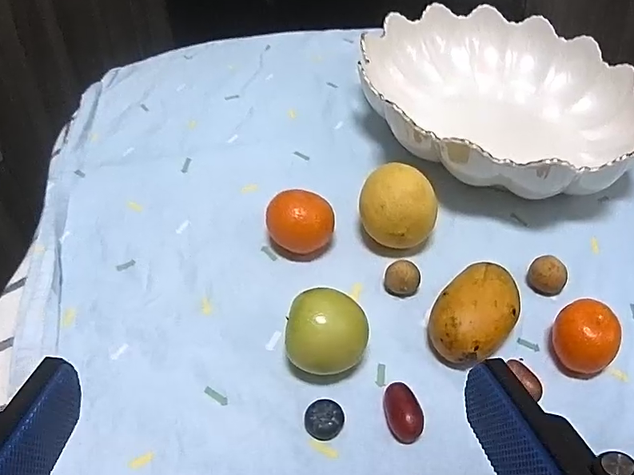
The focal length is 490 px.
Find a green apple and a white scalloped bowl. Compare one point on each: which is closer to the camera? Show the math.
Green apple: pixel (328, 329), depth ~ 24.8 cm
White scalloped bowl: pixel (519, 108), depth ~ 44.1 cm
Compare the depths: 24.8 < 44.1
Closer to the camera: green apple
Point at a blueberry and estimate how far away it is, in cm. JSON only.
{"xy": [324, 419], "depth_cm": 24.1}
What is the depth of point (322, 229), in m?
0.32
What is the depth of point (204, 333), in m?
0.30
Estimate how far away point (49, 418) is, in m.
0.09
